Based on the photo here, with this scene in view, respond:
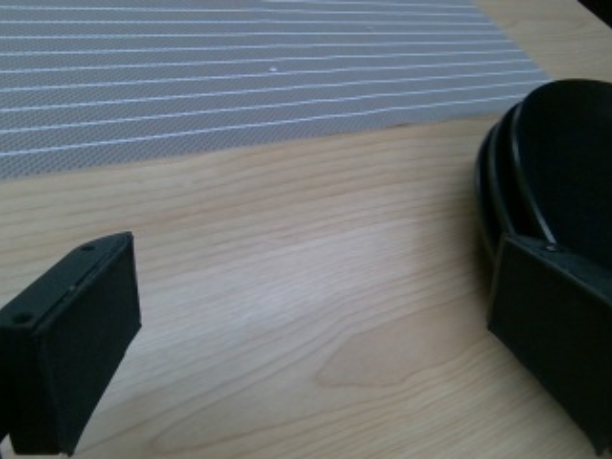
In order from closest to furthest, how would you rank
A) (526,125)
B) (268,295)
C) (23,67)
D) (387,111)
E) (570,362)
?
(570,362) → (268,295) → (23,67) → (526,125) → (387,111)

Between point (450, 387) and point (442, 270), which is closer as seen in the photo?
point (450, 387)

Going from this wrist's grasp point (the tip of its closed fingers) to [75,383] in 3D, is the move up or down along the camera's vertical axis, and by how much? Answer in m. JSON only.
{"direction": "down", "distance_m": 0.018}

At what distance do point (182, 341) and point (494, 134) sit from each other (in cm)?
17.0

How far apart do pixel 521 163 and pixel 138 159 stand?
0.164 m

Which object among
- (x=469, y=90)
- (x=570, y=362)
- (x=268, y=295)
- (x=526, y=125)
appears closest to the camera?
(x=570, y=362)

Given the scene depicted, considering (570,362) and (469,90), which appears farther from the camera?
(469,90)

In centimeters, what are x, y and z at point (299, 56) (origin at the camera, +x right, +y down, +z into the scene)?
(-0.4, -10.7, 25.6)

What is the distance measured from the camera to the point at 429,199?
22.4 cm

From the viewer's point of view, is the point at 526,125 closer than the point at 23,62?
No

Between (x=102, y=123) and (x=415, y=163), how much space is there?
163 mm

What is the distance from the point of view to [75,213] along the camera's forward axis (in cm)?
15.5

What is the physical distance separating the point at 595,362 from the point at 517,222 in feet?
0.357

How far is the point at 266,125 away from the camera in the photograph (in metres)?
0.214

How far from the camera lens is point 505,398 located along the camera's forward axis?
0.173 metres

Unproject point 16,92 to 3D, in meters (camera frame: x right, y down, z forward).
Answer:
(-0.129, -0.061, 0.176)

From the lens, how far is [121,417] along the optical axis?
0.124 m

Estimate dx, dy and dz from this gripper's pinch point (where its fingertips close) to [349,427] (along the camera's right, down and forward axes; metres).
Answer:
(0.013, 0.062, 0.032)

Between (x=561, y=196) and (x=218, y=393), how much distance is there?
192 millimetres

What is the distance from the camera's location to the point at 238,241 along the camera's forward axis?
0.172 m

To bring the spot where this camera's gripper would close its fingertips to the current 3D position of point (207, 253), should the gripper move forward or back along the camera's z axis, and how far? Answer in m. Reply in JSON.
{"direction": "forward", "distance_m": 0.050}

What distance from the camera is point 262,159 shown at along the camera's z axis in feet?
0.660

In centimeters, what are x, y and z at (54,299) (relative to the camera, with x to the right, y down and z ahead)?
(-4.0, 1.1, 6.4)

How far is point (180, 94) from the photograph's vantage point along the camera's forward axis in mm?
207

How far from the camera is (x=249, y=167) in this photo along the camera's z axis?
0.195m

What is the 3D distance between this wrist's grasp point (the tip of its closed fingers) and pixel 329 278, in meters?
0.065

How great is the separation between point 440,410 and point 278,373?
65 millimetres
